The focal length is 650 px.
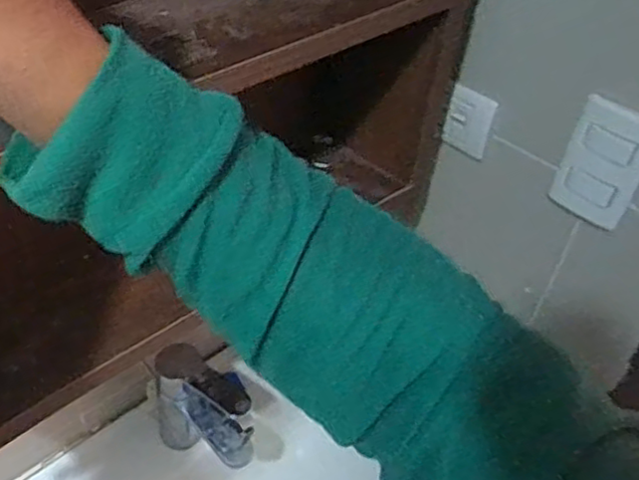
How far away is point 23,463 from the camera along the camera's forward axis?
0.706 meters

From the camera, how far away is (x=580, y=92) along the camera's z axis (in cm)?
63.8

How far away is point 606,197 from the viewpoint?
589 mm

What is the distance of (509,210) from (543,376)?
427 mm

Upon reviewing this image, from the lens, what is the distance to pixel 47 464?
71.4 centimetres

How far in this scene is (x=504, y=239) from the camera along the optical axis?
72.3cm

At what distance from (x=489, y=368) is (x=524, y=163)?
15.80 inches

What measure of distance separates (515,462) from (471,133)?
1.472 feet

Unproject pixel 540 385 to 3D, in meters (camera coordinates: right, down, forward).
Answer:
(0.092, 0.061, 0.287)

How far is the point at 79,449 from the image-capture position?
0.741 m

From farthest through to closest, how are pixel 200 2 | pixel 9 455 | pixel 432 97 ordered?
pixel 9 455 > pixel 432 97 > pixel 200 2

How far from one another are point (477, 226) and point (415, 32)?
0.252 m

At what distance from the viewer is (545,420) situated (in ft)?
0.926

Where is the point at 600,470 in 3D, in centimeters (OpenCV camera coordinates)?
(11.0, 9.1, 27.5)

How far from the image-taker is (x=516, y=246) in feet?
2.348

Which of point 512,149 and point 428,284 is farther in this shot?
point 512,149

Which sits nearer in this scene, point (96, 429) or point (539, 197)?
point (539, 197)

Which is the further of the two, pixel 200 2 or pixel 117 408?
pixel 117 408

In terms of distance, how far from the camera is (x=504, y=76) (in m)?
0.719

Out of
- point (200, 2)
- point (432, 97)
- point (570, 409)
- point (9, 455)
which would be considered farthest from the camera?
point (9, 455)

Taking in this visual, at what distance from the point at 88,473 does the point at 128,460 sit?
5.5 centimetres

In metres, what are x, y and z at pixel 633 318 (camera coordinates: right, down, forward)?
(0.295, 0.073, 0.656)

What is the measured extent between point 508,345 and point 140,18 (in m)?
0.331
